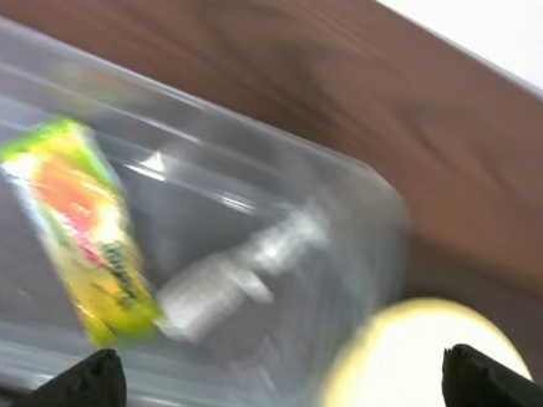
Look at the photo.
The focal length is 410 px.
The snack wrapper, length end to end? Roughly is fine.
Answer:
13 cm
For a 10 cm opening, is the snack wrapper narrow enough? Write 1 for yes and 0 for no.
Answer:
1
